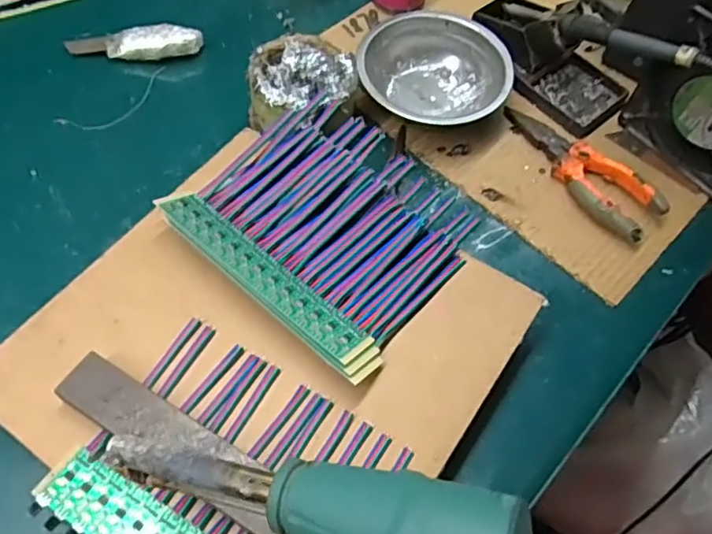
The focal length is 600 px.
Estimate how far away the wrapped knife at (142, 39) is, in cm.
53.8
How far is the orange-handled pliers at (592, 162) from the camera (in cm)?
48.9
